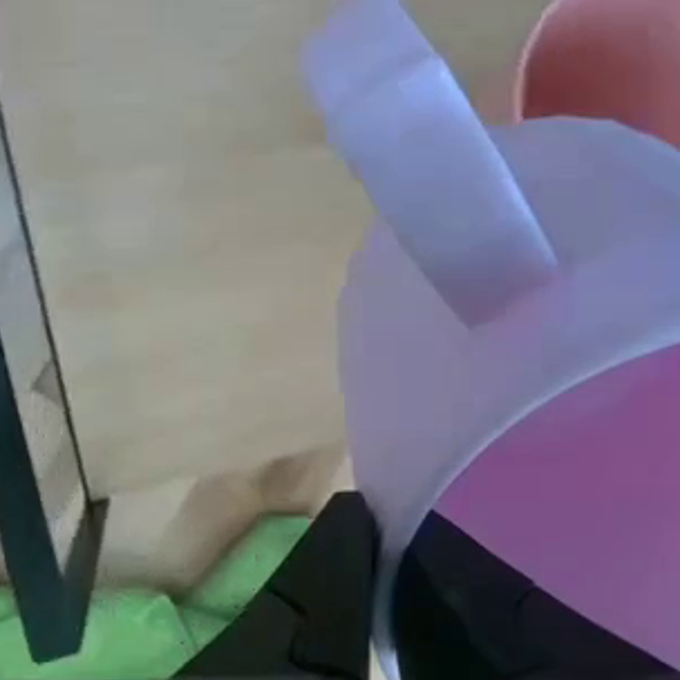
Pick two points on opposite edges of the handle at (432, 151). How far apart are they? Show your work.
Actual size ≈ 1.4 cm
Edge pixels: (369, 194), (477, 121)
Size in the image = sqrt((477 - 369)^2 + (194 - 121)^2) = 130 px
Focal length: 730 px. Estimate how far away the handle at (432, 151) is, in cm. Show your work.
Distance from the camera = focal length * actual size / size in the image = 730 * 1.4 / 130 = 7.9 cm
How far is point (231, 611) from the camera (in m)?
0.346
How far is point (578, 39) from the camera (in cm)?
22.8
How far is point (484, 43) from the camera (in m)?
0.318
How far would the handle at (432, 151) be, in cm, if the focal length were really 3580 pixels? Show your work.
Distance from the camera = focal length * actual size / size in the image = 3580 * 1.4 / 130 = 38.6 cm
